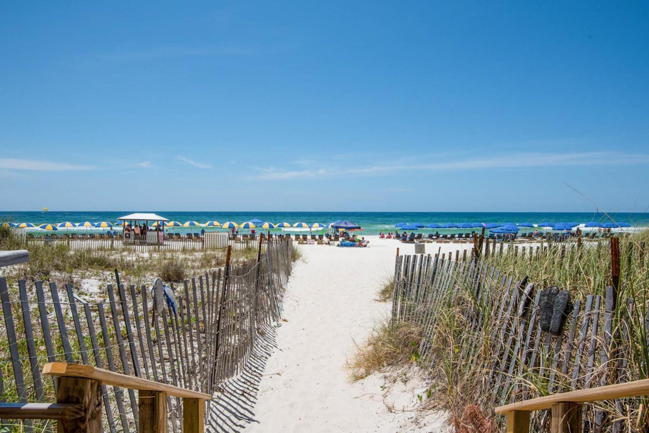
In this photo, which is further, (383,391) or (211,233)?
(211,233)

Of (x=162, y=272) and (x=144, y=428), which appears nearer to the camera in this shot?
(x=144, y=428)

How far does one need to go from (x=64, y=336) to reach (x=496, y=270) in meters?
3.52

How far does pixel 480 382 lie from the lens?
3490 millimetres

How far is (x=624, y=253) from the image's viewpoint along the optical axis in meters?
3.19

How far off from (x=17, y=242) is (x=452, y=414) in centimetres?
1259

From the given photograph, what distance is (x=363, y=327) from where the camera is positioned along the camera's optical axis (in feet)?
24.1

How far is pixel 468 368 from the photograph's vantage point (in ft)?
12.0

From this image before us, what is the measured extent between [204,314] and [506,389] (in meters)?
2.78

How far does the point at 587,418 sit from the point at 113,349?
4638mm

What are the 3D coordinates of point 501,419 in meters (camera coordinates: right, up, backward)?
(1.35, -1.55, -3.08)

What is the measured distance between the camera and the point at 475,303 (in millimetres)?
3990

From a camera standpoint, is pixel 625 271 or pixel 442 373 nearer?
pixel 625 271

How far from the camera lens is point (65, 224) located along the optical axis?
33719 millimetres

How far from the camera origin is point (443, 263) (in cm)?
503

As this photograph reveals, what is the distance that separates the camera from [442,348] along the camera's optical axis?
4199 millimetres

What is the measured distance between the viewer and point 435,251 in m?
24.2

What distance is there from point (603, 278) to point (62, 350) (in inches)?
203

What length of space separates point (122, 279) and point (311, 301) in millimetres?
4222

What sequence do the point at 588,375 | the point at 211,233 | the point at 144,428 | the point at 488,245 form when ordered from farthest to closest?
1. the point at 211,233
2. the point at 488,245
3. the point at 588,375
4. the point at 144,428

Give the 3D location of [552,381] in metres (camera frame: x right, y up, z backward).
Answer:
(1.53, -1.11, -2.71)

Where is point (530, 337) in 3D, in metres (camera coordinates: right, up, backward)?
(1.54, -0.91, -3.03)

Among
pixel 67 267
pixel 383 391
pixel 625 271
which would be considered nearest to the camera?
pixel 625 271
